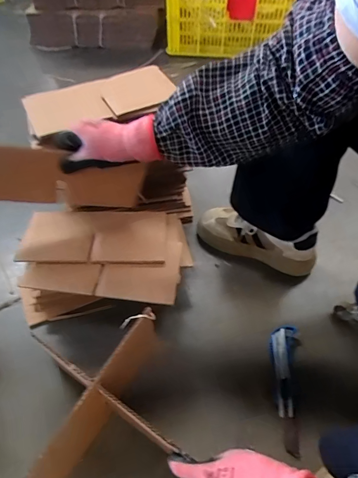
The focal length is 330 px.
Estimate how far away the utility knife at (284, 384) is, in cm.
53.4
